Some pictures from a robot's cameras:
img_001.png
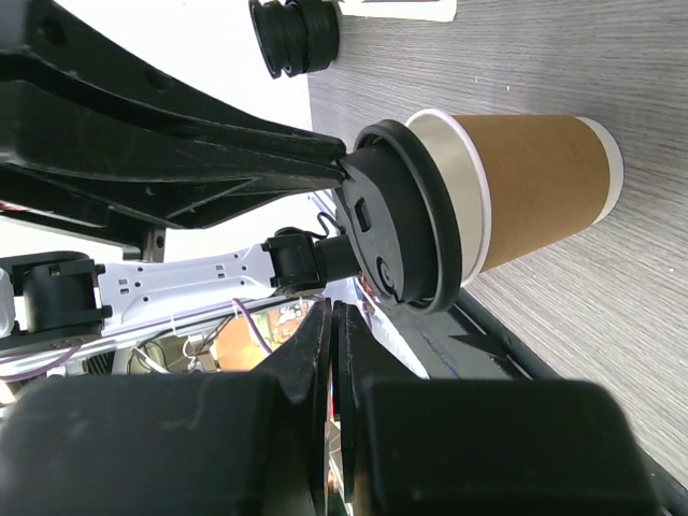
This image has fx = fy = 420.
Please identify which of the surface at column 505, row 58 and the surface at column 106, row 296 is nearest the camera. The surface at column 505, row 58.
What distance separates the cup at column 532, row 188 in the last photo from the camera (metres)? 0.176 m.
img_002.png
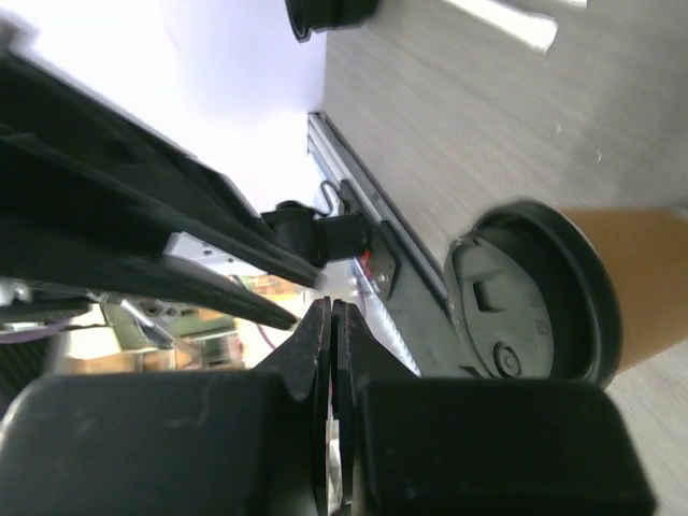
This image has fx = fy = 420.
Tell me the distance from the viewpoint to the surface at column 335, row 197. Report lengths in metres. 0.682 m.
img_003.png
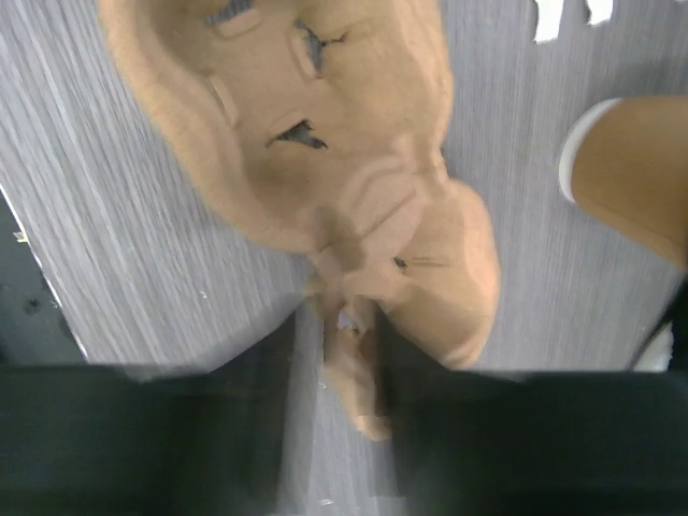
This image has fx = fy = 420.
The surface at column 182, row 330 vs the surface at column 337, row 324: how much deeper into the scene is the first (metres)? 0.062 m.
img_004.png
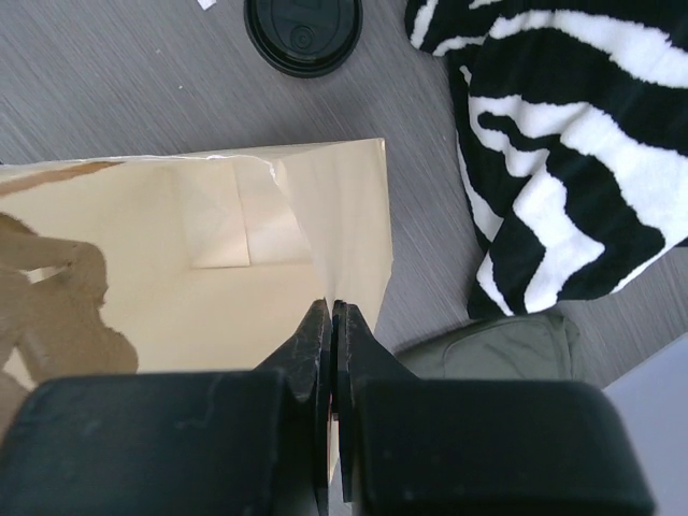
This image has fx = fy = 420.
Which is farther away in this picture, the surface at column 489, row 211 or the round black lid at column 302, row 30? The surface at column 489, row 211.
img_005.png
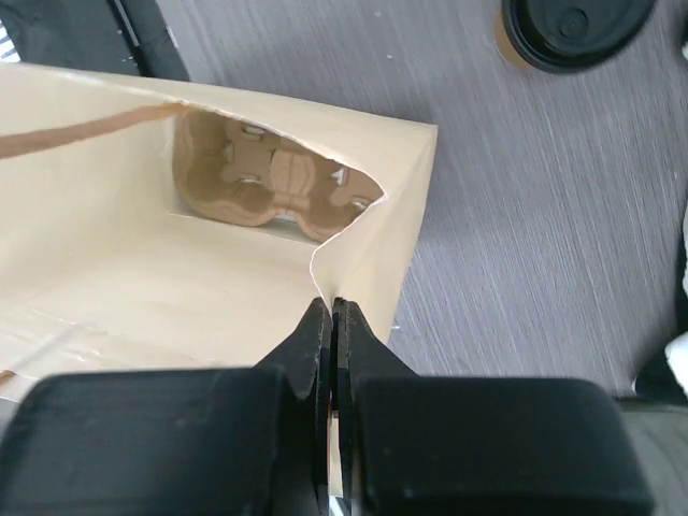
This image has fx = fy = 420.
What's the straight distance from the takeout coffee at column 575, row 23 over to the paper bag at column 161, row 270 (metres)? 0.311 m.
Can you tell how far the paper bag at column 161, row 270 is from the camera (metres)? 0.301 m.
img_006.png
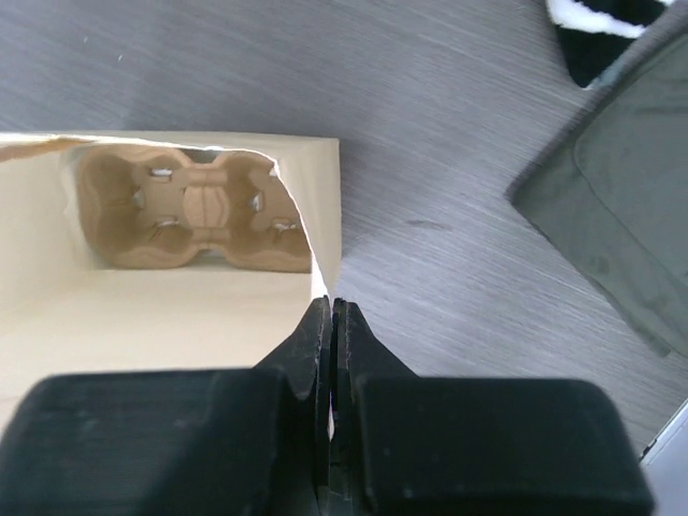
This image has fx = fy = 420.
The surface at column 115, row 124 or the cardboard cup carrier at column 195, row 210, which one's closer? The cardboard cup carrier at column 195, row 210.
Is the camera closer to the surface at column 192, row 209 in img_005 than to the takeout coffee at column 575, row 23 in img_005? No.
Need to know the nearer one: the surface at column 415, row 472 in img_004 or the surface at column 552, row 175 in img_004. The surface at column 415, row 472 in img_004.
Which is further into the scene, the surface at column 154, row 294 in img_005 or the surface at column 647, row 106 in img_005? The surface at column 647, row 106 in img_005.
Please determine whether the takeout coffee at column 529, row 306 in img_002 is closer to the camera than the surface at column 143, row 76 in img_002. Yes.
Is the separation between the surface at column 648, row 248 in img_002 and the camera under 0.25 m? Yes.
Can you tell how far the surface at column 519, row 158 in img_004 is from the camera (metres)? 0.355 m.
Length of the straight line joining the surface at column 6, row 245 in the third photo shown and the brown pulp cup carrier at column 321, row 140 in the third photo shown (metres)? 0.137 m.
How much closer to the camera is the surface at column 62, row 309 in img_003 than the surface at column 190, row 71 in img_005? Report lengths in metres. 0.198 m.
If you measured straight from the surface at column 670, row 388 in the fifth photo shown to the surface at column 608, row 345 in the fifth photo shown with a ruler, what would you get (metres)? 0.058 m.
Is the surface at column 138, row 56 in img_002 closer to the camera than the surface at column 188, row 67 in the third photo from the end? No.
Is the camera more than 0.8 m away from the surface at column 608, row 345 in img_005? No.
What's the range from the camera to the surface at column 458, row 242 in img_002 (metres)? 0.191 m.
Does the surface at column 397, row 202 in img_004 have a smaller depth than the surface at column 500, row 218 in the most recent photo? No.
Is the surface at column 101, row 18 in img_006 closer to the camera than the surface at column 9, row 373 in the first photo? Yes.
